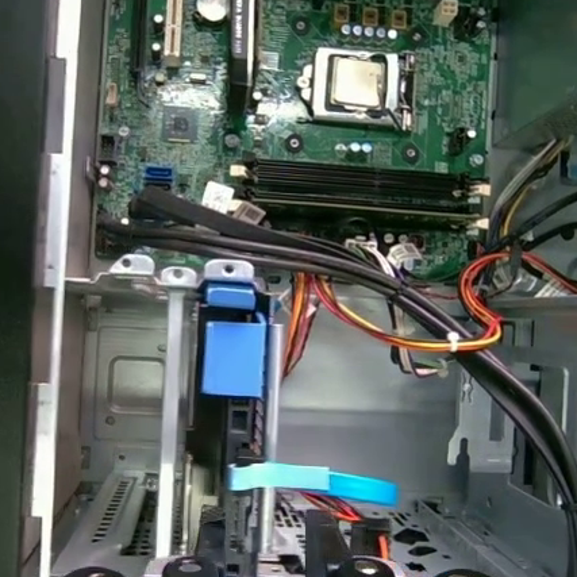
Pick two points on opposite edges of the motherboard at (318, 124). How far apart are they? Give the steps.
Real size ≈ 24.4 cm
Edge pixels: (102, 118), (487, 130)
Size in pixels = sqrt((487 - 102)^2 + (130 - 118)^2) = 385 px
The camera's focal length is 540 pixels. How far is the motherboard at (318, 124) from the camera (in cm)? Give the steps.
Depth = focal length * real size / size in pixels = 540 * 24.4 / 385 = 34.2 cm
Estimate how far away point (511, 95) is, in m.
0.332
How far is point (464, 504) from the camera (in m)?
0.352
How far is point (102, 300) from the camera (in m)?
0.336
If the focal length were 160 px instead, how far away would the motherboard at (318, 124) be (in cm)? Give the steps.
Depth = focal length * real size / size in pixels = 160 * 24.4 / 385 = 10.1 cm
